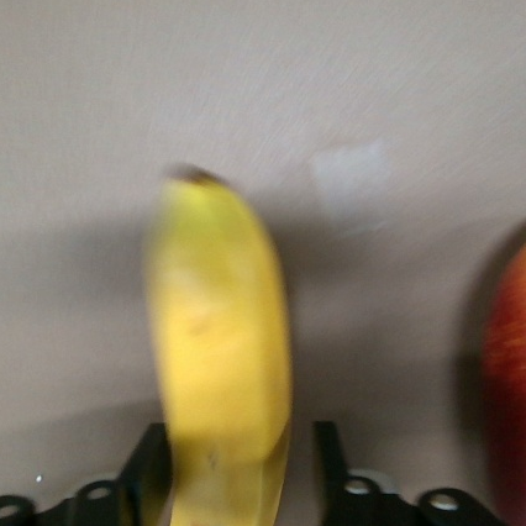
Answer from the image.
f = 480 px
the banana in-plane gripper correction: left 0.6 cm / up 6.5 cm
